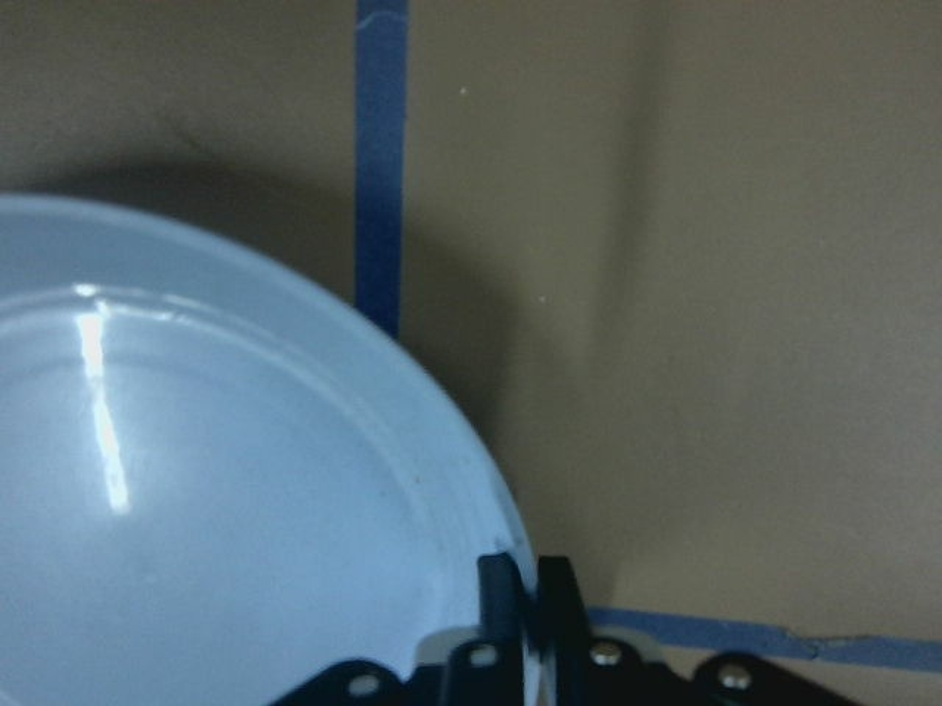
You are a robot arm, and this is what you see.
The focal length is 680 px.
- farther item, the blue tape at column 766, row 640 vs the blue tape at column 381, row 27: the blue tape at column 766, row 640
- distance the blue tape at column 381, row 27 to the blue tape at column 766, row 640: 169mm
